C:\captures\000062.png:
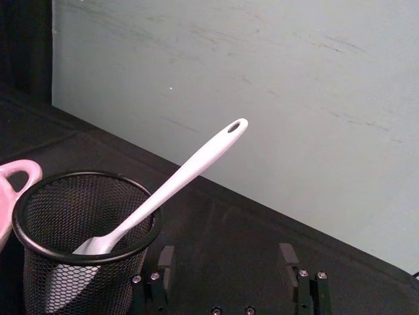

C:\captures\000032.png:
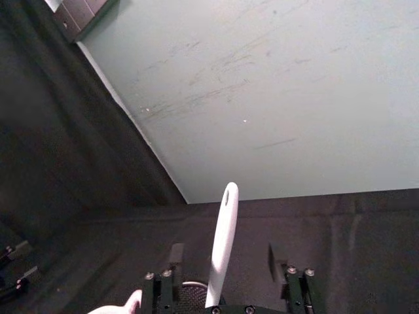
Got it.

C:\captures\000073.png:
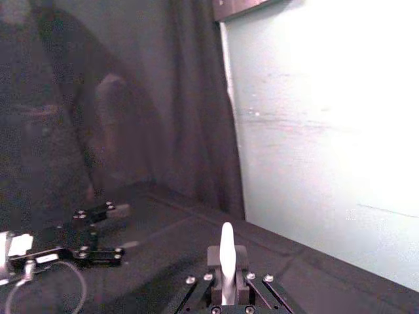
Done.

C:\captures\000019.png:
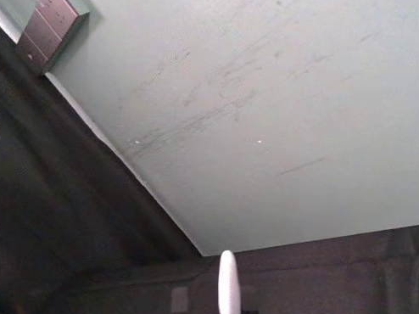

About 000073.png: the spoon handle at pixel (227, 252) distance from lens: 0.143 meters
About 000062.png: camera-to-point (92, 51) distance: 0.774 meters
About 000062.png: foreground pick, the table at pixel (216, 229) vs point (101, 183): point (101, 183)
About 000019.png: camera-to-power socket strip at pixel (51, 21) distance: 0.754 meters
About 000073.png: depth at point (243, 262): 0.144 meters
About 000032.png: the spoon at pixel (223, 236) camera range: 0.153 meters
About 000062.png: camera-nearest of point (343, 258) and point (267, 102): point (343, 258)
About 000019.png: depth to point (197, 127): 0.800 meters
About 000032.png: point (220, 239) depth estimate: 0.156 meters
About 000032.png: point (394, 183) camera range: 0.632 meters
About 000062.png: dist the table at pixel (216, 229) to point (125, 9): 0.655 meters
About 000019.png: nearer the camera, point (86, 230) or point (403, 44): point (403, 44)
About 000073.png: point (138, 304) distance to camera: 0.379 meters
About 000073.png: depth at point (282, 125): 0.775 meters
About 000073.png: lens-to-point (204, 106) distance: 0.867 meters
